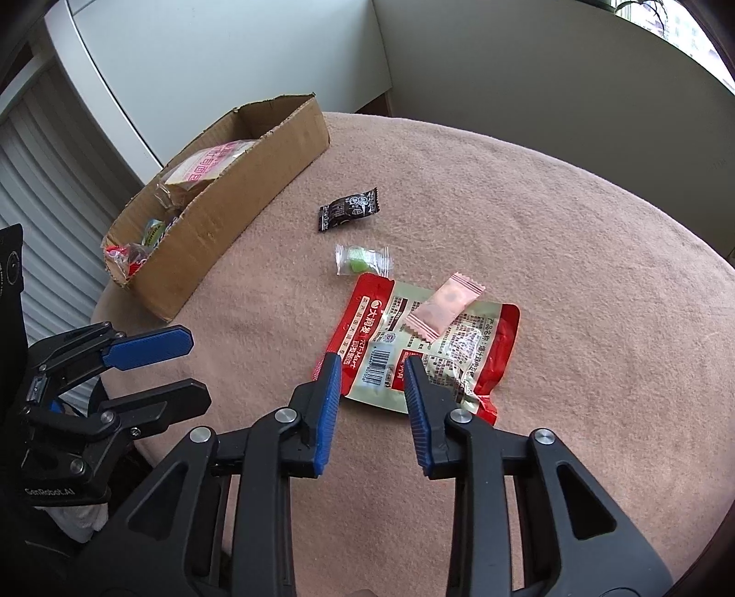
nearer the camera? the cardboard box @ (257,183) or the small pink sachet @ (445,305) The small pink sachet
the round table @ (573,220) further than 40 centimeters from cam
Answer yes or no. No
Is the black candy @ (350,209) less than 10 centimeters from the camera? Answer yes or no. No
Of the two, the point at (176,287) and the red snack packet @ (426,345), which one is farther back? The point at (176,287)
